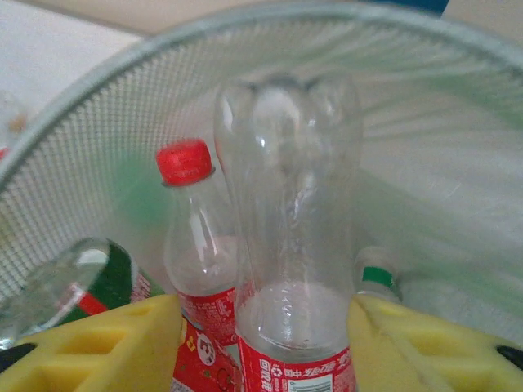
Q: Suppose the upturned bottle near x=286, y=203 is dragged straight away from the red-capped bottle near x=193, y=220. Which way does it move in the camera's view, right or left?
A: Right.
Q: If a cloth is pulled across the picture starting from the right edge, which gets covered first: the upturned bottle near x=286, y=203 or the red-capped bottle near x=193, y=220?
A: The upturned bottle.
